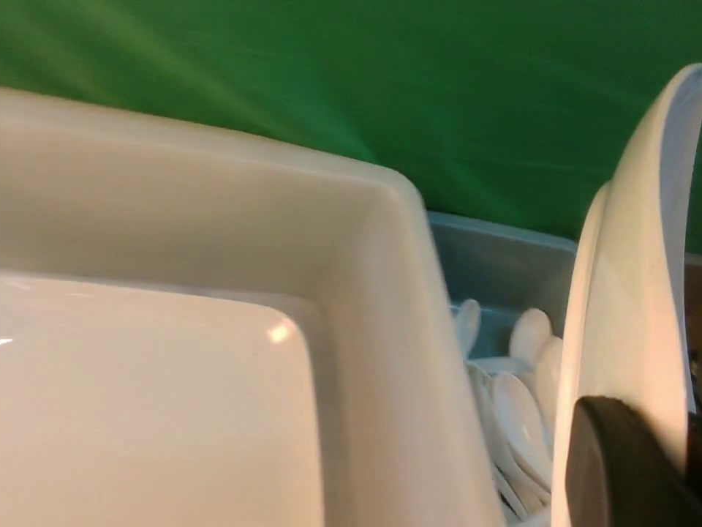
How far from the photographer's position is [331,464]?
49.3 centimetres

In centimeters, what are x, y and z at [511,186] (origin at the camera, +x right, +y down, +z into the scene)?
(13.1, -6.3, 53.4)

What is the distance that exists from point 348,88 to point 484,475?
0.250 meters

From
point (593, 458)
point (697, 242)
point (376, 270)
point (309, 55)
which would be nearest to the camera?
point (593, 458)

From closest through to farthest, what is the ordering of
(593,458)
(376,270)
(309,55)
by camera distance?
(593,458), (309,55), (376,270)

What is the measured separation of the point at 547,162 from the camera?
512mm

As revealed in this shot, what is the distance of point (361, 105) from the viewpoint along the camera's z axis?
43.2 centimetres

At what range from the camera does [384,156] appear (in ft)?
1.577

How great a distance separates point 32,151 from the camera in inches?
15.45

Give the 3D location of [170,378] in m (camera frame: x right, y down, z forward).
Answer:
(-0.119, 0.076, 0.444)

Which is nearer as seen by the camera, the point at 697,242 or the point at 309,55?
the point at 309,55

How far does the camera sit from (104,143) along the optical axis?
0.395 m

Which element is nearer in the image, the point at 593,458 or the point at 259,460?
the point at 593,458

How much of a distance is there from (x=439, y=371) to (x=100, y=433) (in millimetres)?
210

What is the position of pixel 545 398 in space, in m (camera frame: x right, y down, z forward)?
(0.158, 0.110, 0.529)

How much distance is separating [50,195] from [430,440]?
28.1cm

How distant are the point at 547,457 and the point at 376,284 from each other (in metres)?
0.196

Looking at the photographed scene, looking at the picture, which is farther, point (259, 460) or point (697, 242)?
point (697, 242)

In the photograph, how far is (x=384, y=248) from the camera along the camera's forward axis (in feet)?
1.577

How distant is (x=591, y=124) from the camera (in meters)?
0.477

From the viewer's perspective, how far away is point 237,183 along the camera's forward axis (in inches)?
17.14

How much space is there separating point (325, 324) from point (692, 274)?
0.420 metres

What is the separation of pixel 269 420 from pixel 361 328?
0.097 meters
